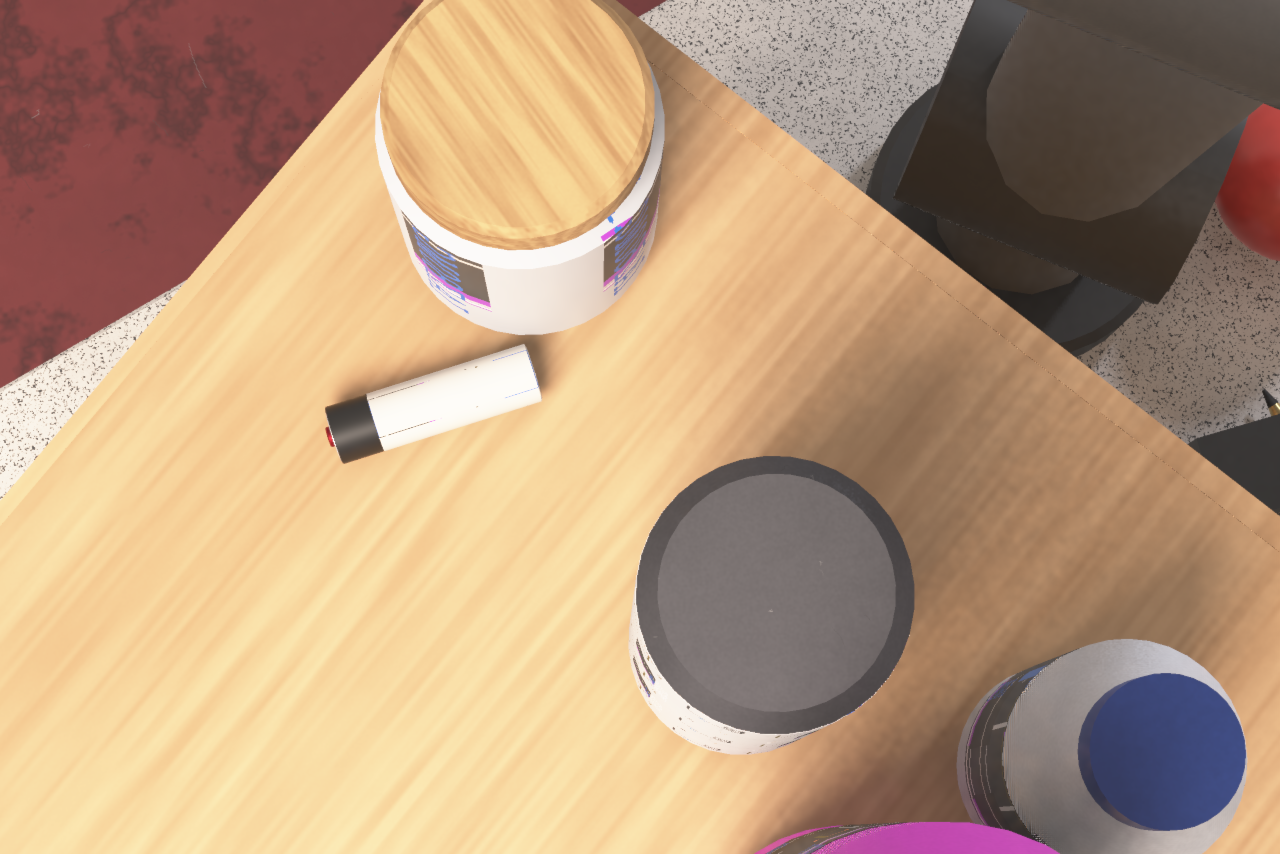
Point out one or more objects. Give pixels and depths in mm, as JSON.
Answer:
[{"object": "bottle", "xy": [1106, 753], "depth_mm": 510}, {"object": "jar", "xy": [522, 157], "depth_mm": 548}]

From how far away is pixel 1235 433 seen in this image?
1069mm

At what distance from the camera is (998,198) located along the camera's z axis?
941mm

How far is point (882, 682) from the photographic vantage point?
50.4cm

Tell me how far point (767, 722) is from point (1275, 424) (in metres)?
0.62

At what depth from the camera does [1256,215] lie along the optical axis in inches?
42.03

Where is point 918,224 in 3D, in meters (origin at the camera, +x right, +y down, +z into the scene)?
(0.113, -0.082, 1.081)

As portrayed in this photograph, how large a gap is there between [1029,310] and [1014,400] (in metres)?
0.44

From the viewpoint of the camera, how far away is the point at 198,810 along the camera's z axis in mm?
627

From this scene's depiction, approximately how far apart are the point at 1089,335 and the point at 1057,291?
0.02 metres

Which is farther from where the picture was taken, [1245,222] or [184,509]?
[1245,222]

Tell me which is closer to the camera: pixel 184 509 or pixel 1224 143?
pixel 184 509

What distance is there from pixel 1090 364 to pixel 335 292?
531mm

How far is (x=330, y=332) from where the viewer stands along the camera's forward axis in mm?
645

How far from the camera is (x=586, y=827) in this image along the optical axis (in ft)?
2.06

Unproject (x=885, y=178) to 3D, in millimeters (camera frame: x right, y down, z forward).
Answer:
(100, -101, 1084)

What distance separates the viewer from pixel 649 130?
0.55m

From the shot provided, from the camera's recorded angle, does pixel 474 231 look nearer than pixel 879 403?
Yes
